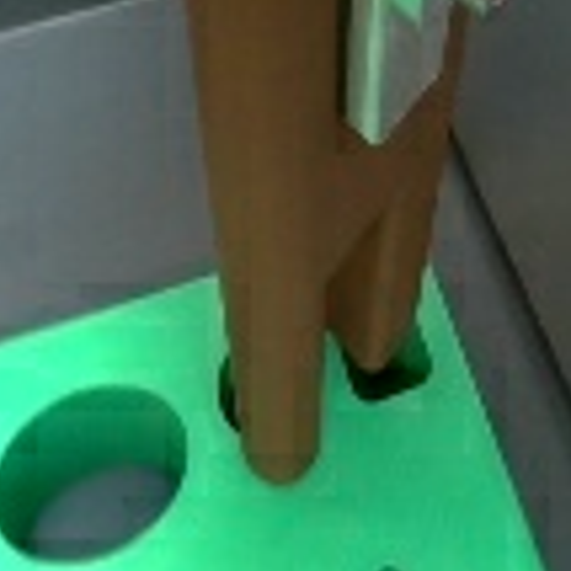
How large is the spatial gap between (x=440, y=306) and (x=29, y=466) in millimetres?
136

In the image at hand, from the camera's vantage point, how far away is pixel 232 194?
150mm

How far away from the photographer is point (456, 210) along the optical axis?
35.1cm

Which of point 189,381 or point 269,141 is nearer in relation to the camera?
point 269,141

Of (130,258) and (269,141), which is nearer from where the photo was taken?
(269,141)

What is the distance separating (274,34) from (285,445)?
4.74 inches

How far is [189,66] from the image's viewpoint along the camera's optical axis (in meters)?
0.370

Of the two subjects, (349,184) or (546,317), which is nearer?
(349,184)

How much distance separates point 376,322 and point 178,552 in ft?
0.243

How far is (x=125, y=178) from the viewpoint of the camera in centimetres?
34.4

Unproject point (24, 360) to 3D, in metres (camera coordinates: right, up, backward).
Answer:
(-0.080, -0.017, -0.256)

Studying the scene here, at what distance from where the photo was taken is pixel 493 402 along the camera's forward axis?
1.045ft

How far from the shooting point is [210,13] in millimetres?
120

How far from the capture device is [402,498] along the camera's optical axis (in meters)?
0.250

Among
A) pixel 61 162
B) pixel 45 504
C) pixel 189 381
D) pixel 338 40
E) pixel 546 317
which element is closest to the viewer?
pixel 338 40

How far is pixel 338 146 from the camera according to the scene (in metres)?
0.149

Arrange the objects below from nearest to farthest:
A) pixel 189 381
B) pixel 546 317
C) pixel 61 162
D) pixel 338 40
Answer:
pixel 338 40 → pixel 189 381 → pixel 546 317 → pixel 61 162

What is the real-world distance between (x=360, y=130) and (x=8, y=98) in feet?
0.846

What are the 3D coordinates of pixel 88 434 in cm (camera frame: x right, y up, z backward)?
(-6.4, -3.6, -27.2)

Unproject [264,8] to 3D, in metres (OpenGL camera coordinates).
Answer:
(-0.003, 0.030, -0.116)

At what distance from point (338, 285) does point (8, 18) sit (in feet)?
0.725

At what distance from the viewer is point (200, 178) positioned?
1.140ft

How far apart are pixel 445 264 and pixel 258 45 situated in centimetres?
23.0
